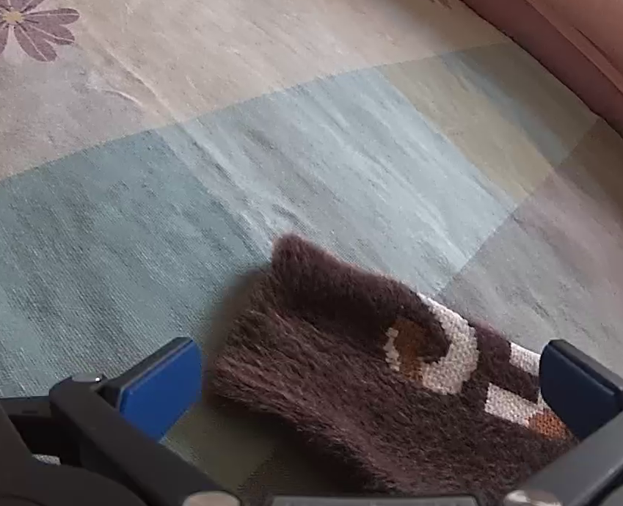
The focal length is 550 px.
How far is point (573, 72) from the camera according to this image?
2.432 ft

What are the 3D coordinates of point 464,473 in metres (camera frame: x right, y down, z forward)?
(0.072, 0.109, 0.246)

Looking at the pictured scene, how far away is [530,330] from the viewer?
13.70 inches

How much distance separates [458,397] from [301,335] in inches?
3.48

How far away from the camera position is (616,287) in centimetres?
43.6

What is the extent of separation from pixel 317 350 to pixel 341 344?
15mm

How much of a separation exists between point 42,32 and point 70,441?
34.2 centimetres

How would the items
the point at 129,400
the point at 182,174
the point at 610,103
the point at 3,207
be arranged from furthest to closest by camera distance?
the point at 610,103
the point at 182,174
the point at 3,207
the point at 129,400

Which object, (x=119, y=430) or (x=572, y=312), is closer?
(x=119, y=430)

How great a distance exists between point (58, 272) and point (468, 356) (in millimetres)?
216

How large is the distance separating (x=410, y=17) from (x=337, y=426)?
567 millimetres

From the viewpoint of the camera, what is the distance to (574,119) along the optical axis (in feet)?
2.230

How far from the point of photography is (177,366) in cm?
13.9

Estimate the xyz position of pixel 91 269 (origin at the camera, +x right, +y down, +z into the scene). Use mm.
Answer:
(-104, 9, 246)

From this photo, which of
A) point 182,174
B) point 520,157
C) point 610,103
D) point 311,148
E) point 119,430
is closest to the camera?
point 119,430

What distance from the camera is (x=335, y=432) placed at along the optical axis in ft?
0.757

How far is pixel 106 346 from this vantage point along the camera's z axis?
226 millimetres

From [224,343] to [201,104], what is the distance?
0.590 feet

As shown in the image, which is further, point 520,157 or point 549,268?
point 520,157

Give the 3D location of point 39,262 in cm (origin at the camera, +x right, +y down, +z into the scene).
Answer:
(-12.8, 0.6, 23.5)

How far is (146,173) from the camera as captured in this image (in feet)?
0.979

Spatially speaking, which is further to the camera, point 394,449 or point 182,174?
point 182,174

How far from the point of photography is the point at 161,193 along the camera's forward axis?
0.965 feet
